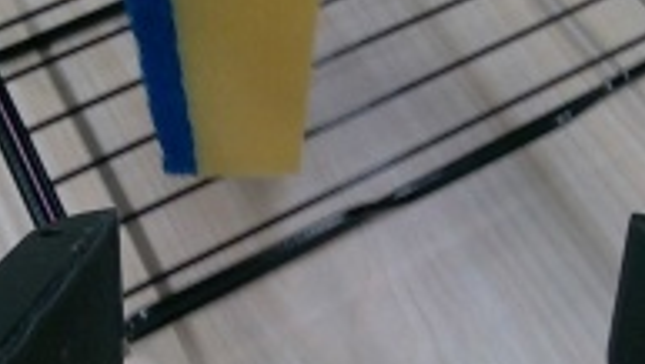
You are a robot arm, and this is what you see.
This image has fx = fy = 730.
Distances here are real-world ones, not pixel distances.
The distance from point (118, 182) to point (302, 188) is 5.6 cm.
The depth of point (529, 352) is 20.6 cm.
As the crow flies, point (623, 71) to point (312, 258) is 12.4 cm.
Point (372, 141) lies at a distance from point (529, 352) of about 7.9 cm.
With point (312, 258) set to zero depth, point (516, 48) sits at 3.7 cm.
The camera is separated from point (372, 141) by 23.2 cm.
